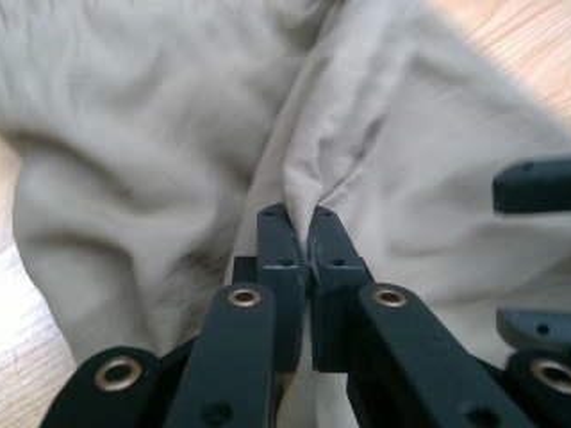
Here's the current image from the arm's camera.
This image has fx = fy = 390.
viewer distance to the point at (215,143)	6 inches.
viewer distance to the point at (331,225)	4 inches.
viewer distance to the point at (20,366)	4 inches.
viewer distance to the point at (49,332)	4 inches.
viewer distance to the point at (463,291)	6 inches.
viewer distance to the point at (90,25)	6 inches.
